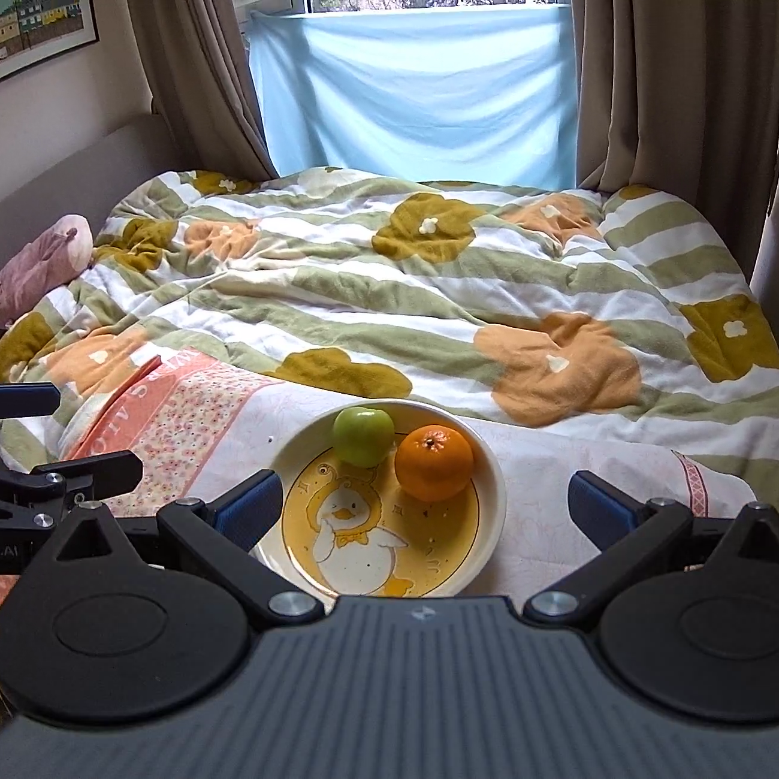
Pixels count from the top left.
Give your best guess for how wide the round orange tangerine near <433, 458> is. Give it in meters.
about 0.062 meters
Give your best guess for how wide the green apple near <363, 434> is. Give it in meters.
about 0.052 meters
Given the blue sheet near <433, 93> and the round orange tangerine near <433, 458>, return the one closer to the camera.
the round orange tangerine
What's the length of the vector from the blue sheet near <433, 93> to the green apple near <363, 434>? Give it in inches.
about 53.4 inches
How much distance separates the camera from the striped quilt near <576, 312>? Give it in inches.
about 30.8 inches
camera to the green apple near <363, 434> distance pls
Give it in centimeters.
about 36.4 centimeters
